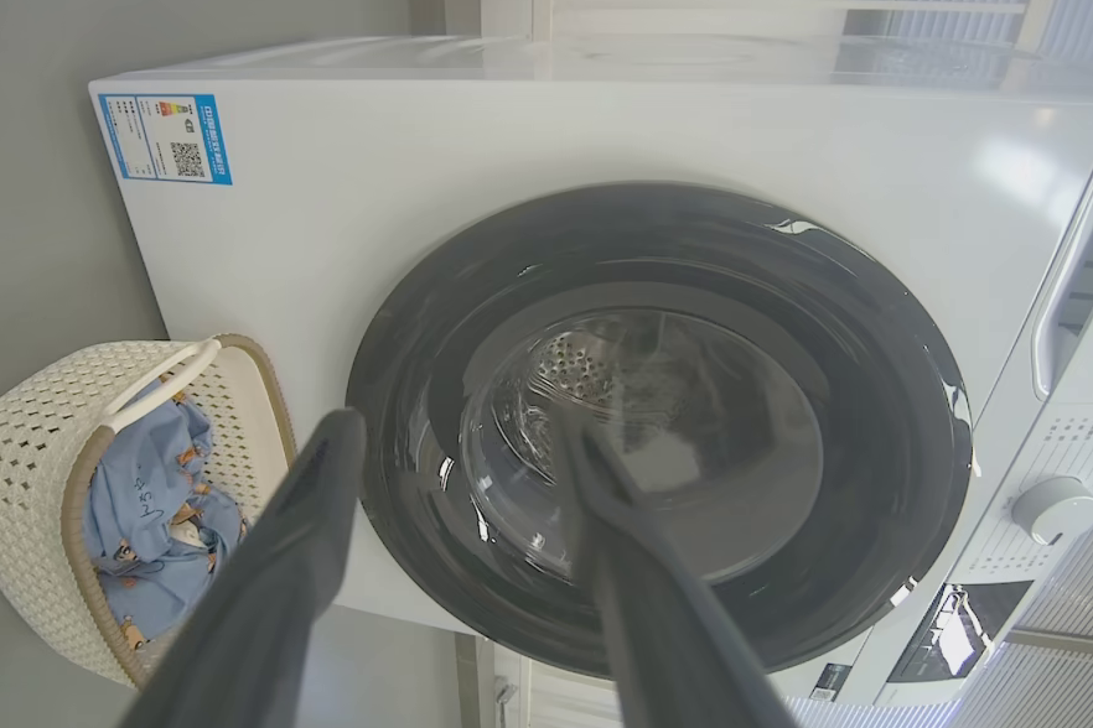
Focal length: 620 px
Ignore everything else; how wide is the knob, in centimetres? I'd put it at 5.2 centimeters.
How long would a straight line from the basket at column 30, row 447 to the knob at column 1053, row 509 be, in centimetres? My estimate is 71.6 centimeters.
